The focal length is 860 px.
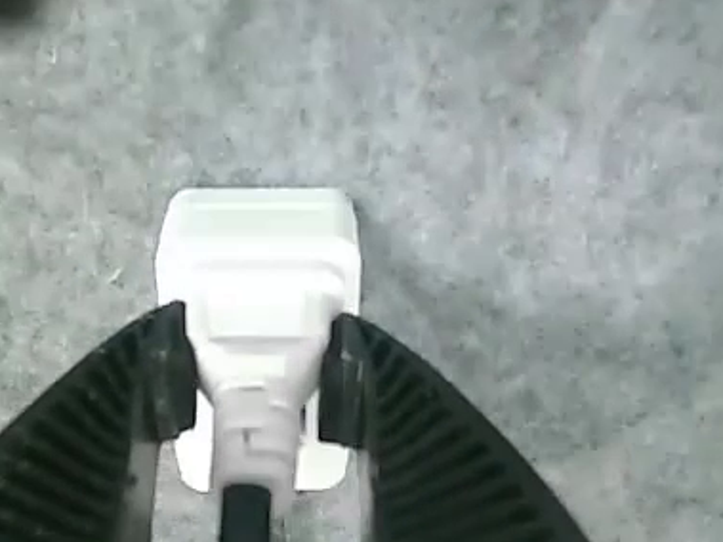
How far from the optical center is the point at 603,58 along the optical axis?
0.343 feet

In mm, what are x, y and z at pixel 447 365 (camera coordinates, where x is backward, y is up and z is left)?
(-135, -14, -13)

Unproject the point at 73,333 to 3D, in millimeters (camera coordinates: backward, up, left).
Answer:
(-141, -10, 47)

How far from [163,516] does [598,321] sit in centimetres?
8.9

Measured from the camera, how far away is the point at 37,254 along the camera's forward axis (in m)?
0.13

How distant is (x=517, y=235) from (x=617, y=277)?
0.01 meters

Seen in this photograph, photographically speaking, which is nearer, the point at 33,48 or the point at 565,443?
the point at 33,48

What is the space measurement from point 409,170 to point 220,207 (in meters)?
0.03

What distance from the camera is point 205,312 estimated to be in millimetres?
118

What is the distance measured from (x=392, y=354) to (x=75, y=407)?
4.1cm

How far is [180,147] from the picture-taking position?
0.12m

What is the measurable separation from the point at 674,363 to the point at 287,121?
0.07 m

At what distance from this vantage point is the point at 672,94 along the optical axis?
0.349ft

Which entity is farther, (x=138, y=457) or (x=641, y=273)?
(x=641, y=273)

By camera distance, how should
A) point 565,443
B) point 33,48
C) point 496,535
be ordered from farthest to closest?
point 565,443 > point 33,48 > point 496,535

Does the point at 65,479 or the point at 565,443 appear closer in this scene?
the point at 65,479

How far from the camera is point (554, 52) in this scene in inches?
4.13

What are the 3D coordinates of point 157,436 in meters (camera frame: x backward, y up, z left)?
(-0.111, -0.021, 0.026)

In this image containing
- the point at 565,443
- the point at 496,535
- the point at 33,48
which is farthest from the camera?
the point at 565,443

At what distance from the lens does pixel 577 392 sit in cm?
13.5

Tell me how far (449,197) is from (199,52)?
3.9cm

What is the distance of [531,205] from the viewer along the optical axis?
0.12m

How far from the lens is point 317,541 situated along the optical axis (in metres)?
0.16
